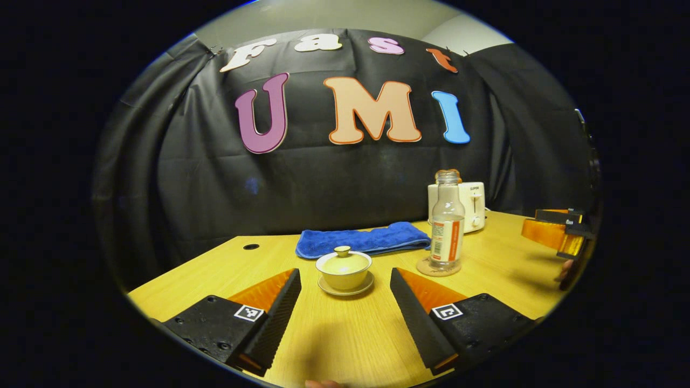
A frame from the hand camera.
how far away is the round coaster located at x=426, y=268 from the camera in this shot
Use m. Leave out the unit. 0.271
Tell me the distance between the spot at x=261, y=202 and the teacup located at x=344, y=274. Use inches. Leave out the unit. 18.7
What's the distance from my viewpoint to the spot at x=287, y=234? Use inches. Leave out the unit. 23.6
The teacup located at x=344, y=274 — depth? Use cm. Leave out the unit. 21.1
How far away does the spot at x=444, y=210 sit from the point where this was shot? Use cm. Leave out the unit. 25.1
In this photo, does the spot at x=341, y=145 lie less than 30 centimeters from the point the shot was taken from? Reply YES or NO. NO
